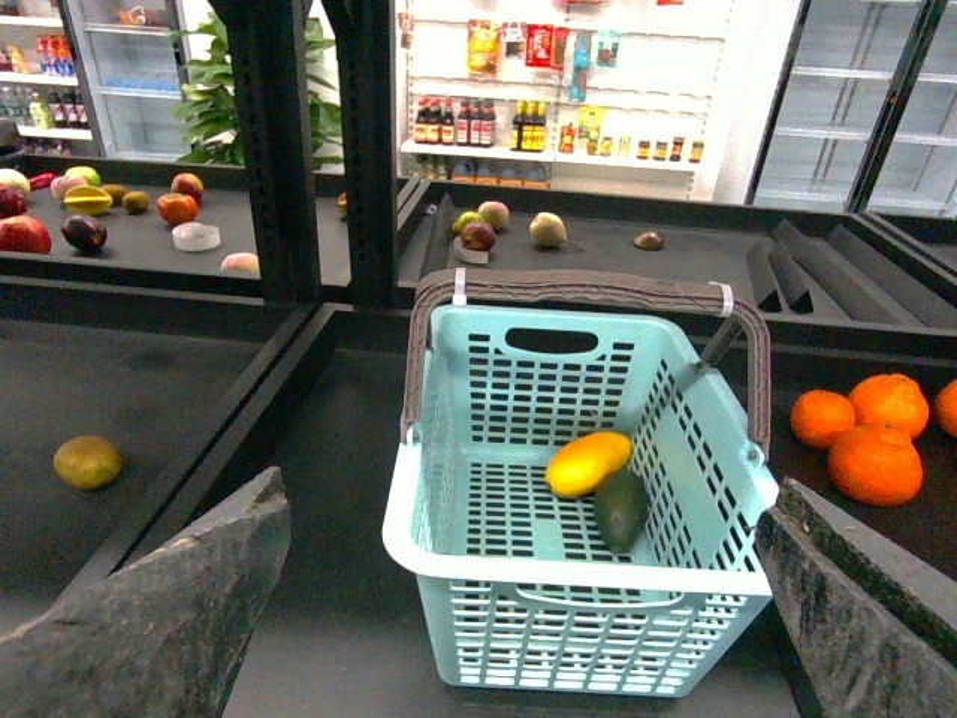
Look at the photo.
**Question:** Is the avocado's width bigger than 10 cm?
**Answer:** no

**Question:** Please compute the straight-line distance between the basket at (533, 606) and the avocado at (619, 497). Use centimetres.
**Answer:** approximately 25.8 cm

**Question:** Which is the more faraway one, the basket or the yellowish fruit at (87, 462)?
**Answer:** the yellowish fruit

**Question:** Give me the depth of the avocado. Use centimetres.
**Answer:** approximately 62.4 cm

